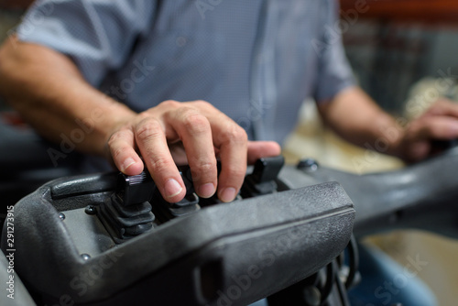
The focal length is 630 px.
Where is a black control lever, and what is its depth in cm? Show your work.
Pixel: (128, 207)
Opposite edges: (114, 240), (145, 171)
Apparent size = sqrt((145 - 114)**2 + (240 - 171)**2) = 76 px
True size ~ 5.5 cm
Distance from the camera = focal length * true size / apparent size = 630 * 5.5 / 76 = 45.6 cm
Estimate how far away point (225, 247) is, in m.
0.370
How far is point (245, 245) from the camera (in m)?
0.377
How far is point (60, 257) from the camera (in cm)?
41.3
